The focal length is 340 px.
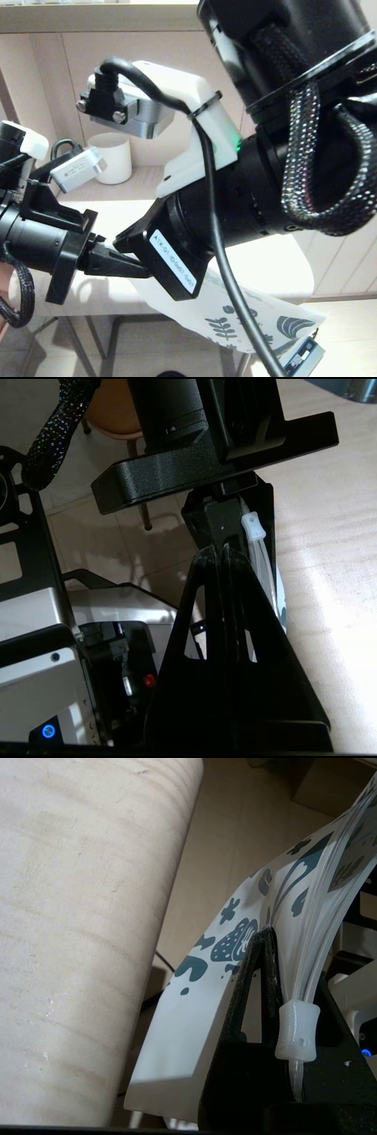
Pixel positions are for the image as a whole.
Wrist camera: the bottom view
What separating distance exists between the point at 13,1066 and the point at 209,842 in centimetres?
119.1

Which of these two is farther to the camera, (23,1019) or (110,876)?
(110,876)

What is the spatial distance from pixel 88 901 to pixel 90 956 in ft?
0.12

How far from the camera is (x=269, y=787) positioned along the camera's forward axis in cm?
145.5

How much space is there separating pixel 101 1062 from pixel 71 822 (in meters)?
0.16

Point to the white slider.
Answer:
(298, 1030)

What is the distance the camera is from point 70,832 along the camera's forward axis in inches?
9.40

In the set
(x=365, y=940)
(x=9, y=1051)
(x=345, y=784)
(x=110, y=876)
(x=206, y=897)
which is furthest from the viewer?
(x=345, y=784)

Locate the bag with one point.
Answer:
(203, 978)

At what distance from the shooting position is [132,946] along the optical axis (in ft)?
0.73

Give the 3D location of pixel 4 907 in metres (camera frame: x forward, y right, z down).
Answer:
(0.209, -0.101, -0.022)

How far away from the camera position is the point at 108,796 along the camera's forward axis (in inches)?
10.14

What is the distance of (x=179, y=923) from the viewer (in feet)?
3.67

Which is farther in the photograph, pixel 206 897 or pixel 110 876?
pixel 206 897

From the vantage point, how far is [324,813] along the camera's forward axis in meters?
1.47

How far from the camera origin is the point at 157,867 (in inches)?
9.89

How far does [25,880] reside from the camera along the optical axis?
21.8cm

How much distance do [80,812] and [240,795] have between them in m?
1.30

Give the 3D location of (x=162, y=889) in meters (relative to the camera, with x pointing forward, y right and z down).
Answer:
(0.254, -0.017, -0.041)
